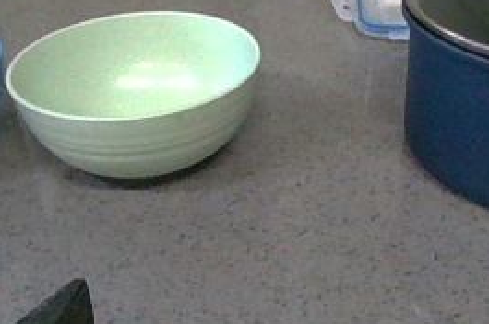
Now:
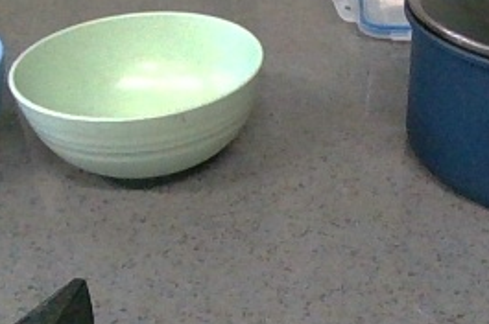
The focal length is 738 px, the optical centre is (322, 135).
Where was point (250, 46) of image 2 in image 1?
[247, 46]
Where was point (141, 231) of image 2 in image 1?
[138, 230]
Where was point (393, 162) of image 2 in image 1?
[391, 162]
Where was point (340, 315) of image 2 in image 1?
[337, 315]
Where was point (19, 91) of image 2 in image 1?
[16, 90]
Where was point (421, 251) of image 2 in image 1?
[419, 250]
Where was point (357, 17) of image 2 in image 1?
[355, 16]
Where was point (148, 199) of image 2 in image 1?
[145, 199]
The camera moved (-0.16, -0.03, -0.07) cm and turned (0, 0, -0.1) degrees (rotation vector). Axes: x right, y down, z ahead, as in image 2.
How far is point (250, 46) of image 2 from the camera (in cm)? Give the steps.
Match in image 1: (247, 46)
Lens distortion: small
With the camera's turn undone = (247, 46) rotated by (0, 0, 0.1) degrees = (247, 46)
Shift in x = 247 - 250 = -3 px, too small to triangulate
Estimated depth: about 41.4 cm
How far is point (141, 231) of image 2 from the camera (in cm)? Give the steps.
Match in image 1: (138, 230)
Lens distortion: small
With the camera's turn undone = (138, 230) rotated by (0, 0, 0.1) degrees = (138, 230)
Shift in x = 138 - 141 = -3 px, too small to triangulate
Estimated depth: about 35.7 cm
